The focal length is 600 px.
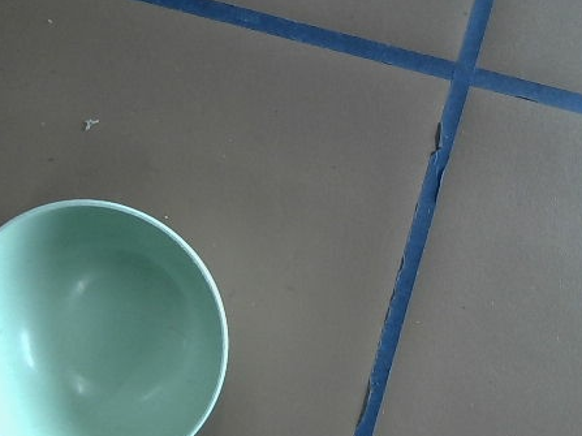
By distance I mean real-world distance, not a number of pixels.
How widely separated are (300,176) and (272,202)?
21 mm

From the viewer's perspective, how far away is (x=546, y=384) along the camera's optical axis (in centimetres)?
32.8

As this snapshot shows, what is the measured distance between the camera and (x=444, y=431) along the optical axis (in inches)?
13.06

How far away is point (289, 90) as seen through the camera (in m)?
0.332

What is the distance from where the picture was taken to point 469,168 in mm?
328

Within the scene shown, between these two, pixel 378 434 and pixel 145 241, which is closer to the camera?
pixel 145 241

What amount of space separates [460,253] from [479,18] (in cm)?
12.7

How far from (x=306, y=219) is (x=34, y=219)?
0.450ft

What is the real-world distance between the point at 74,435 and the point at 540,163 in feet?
0.933

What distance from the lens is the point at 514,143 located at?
0.326 meters

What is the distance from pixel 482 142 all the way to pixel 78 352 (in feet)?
0.811

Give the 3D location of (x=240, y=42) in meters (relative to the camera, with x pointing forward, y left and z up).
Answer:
(0.333, 0.027, 0.095)

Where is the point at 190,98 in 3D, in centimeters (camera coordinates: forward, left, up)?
(33.5, 5.5, 6.5)

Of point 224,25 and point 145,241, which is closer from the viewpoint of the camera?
point 145,241

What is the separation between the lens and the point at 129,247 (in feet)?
1.042

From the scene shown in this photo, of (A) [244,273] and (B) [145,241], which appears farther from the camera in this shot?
(A) [244,273]

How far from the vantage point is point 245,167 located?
33.4cm

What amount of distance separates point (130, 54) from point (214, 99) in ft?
0.169

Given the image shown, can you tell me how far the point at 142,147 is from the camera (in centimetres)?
33.7

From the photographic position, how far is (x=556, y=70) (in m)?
0.324

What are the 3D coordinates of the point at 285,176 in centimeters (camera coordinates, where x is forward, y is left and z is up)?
(33.3, 0.3, 2.3)
